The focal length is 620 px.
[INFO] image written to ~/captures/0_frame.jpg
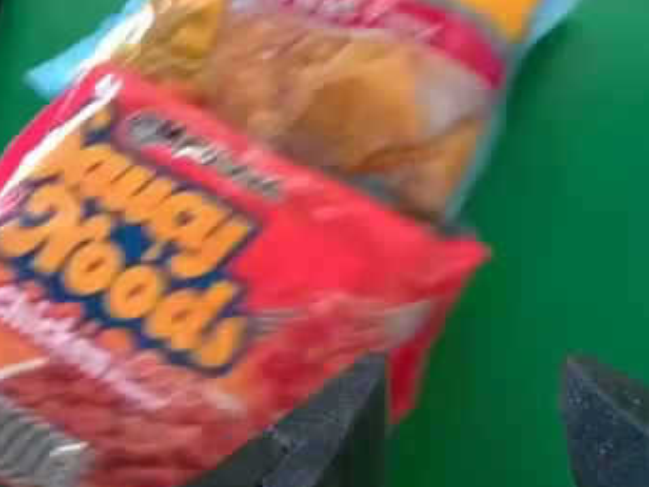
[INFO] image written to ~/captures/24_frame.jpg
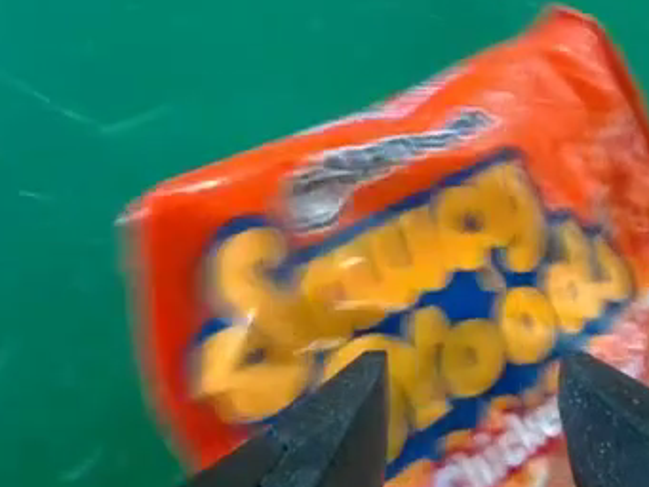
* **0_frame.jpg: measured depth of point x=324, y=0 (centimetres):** 19.3
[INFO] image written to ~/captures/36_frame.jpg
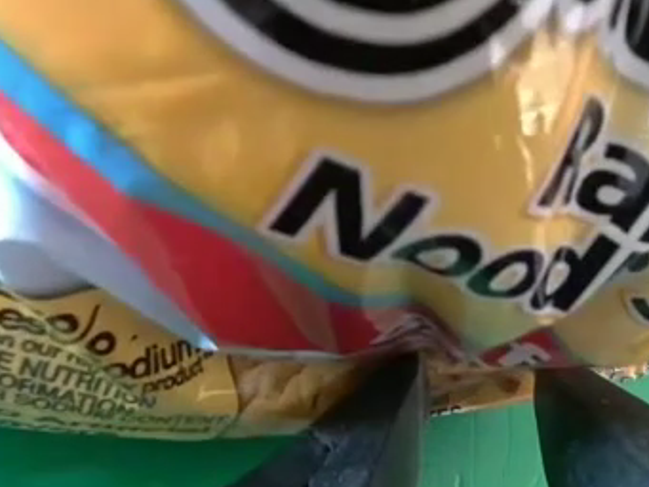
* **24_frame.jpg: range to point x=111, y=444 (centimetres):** 13.6
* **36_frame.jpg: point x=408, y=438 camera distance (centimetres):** 8.1
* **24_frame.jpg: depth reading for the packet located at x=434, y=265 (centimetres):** 12.1
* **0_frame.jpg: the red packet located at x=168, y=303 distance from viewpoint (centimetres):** 16.9
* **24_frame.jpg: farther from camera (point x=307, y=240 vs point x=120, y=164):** point x=120, y=164
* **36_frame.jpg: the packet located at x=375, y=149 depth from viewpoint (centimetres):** 5.5
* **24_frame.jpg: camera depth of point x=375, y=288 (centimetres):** 11.7
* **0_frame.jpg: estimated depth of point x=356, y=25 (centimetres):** 19.1
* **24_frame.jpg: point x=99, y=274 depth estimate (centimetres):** 14.1
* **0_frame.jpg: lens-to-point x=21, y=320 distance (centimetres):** 17.4
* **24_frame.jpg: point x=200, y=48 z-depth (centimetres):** 15.4
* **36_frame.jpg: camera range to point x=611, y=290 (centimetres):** 6.7
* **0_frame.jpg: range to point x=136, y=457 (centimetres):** 15.8
